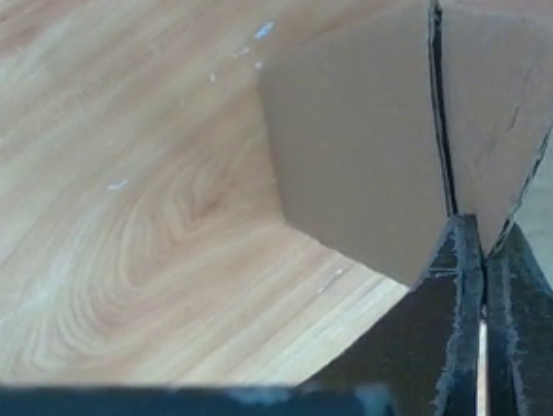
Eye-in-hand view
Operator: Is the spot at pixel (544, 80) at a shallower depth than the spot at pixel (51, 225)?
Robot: yes
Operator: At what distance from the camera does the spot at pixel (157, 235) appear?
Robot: approximately 32.6 cm
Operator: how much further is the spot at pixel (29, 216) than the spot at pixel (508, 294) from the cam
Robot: approximately 21.6 cm
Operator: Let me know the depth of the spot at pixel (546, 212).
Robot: approximately 15.0 cm
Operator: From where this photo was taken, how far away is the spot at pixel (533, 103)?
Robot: approximately 12.6 cm
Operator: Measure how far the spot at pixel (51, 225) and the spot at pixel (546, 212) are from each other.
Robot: approximately 21.2 cm
